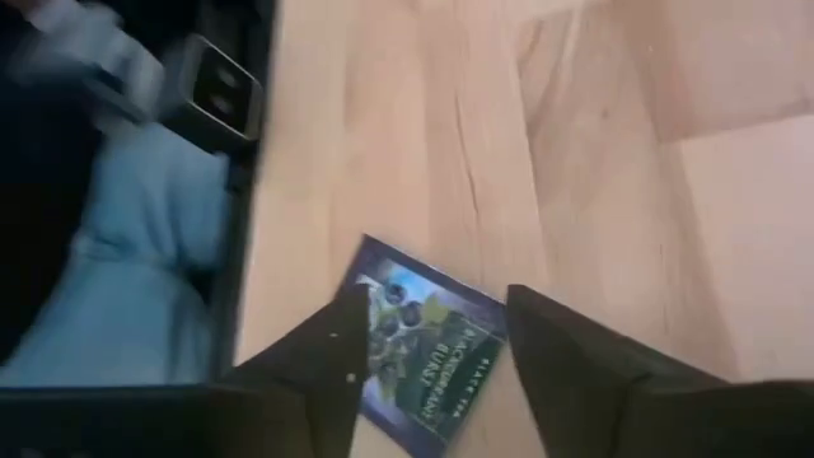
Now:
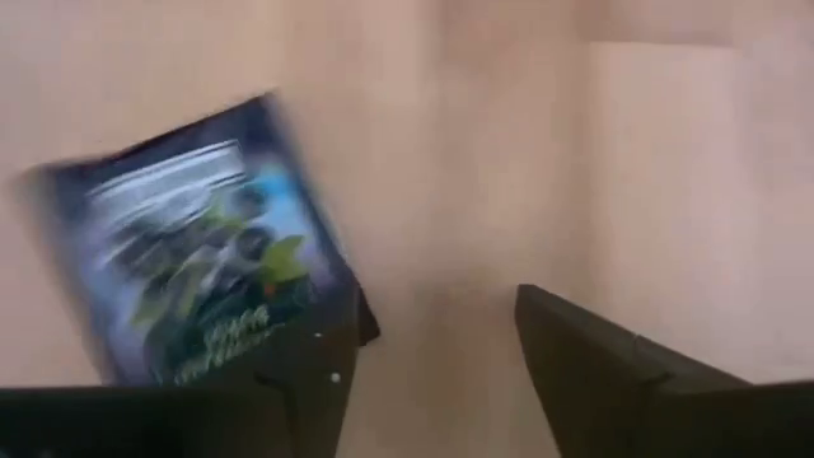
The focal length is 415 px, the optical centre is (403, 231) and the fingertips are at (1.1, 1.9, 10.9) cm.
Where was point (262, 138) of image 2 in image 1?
[381, 254]
